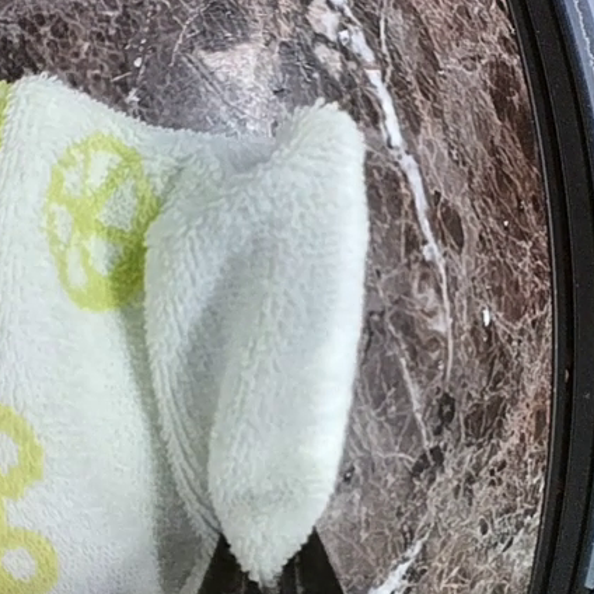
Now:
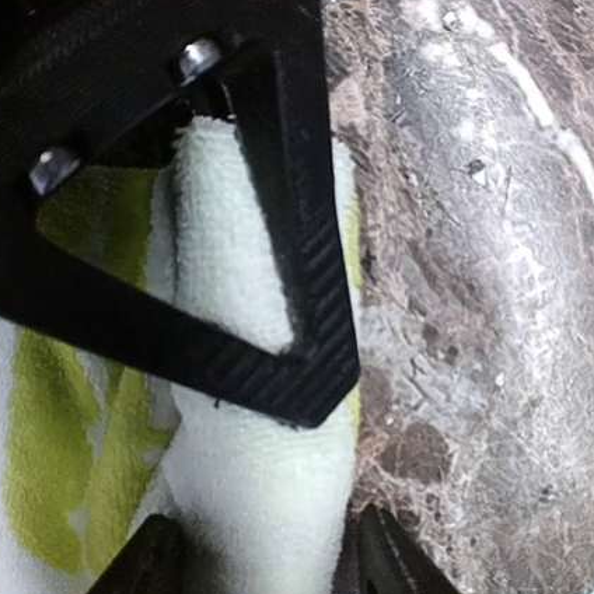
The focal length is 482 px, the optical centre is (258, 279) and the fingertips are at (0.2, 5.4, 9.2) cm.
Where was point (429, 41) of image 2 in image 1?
[322, 44]
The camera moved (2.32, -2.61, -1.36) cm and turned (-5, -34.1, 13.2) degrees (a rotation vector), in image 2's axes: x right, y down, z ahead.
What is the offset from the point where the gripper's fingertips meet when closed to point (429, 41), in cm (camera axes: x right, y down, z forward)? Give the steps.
Same point in image 1: (322, 44)
Lens distortion: large, but it mostly cancels out here
With the camera's turn undone = (322, 44) rotated by (5, 34.1, -13.2) degrees = (605, -140)
Disparity in y = -140 - 41 = -181 px
Pixels from centre = -140 - 279 = -419 px
Depth = (focal length * move down - pixels from centre * move ahead) / disparity = (482 * (-2.61) - (-419) * (-1.36)) / (-181) = (-1258.02 - 569.84) / (-181) = -1827.86 / (-181) = 10.1 cm
Right of the camera: about 4.1 cm
Down from the camera: about -5.7 cm
From the fingertips = (right, down, depth) - fingertips = (4.1, -5.7, 10.1) - (0.2, 5.4, 9.2) = (3.9, -11.1, 0.9) cm
Would the fingertips close on that exact spot? no
